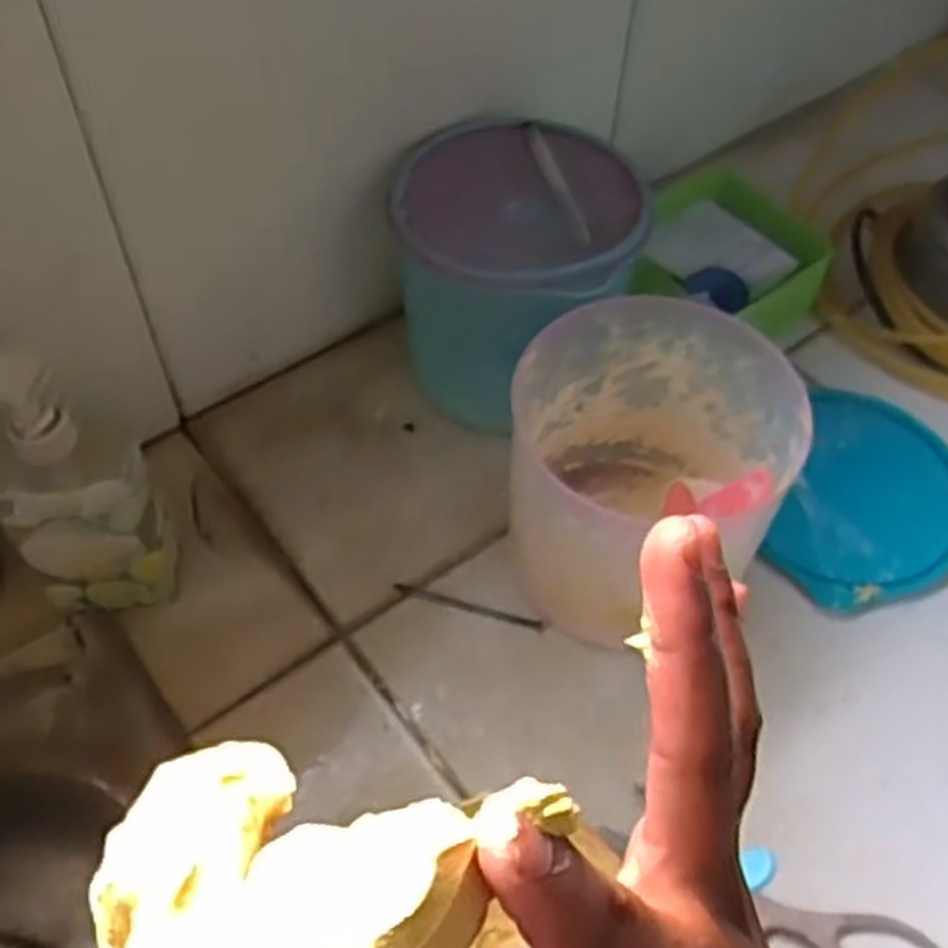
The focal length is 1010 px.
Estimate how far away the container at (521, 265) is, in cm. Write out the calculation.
Opposite edges: (504, 118), (504, 434)
True size ≈ 22.6 cm
Apparent size = 434 - 118 = 316 px
Depth = focal length * true size / apparent size = 1010 * 22.6 / 316 = 72.2 cm
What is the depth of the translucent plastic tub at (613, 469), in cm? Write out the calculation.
Opposite edges: (620, 296), (620, 648)
True size ≈ 21.9 cm
Apparent size = 648 - 296 = 352 px
Depth = focal length * true size / apparent size = 1010 * 21.9 / 352 = 62.8 cm
